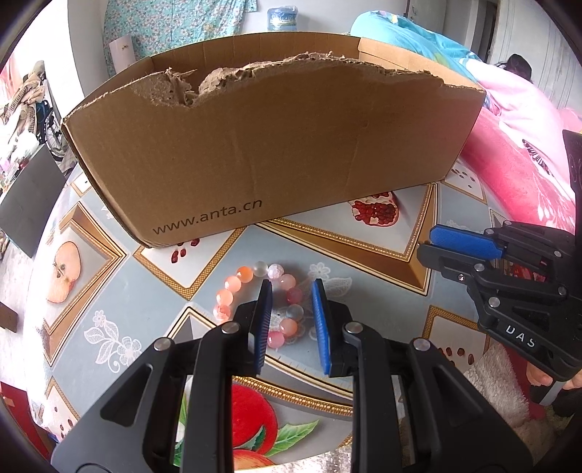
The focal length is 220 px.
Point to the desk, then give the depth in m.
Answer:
(109, 291), 0.123 m

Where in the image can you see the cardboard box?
(255, 153)

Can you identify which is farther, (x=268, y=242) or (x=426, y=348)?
(x=268, y=242)

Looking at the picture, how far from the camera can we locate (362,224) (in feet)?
0.544

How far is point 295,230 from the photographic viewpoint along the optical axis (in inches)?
6.35

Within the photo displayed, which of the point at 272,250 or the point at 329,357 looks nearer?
the point at 329,357

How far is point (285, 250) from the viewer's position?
5.96 inches

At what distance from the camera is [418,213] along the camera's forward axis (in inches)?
6.90

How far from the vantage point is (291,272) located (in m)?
0.142

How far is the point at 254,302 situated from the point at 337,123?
0.103 m

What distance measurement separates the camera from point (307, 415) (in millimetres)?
90

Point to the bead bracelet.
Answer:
[287,282]

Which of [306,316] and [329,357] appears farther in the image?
[306,316]

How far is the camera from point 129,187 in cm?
9.8

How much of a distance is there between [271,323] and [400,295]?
8.5 centimetres

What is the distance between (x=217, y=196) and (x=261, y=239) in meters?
0.045

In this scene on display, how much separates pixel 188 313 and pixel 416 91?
199 millimetres

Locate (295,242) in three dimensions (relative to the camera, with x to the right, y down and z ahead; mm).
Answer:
(2, 8, 155)

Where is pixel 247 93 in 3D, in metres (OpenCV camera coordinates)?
(-0.020, -0.061, 0.084)

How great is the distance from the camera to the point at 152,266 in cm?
13.9
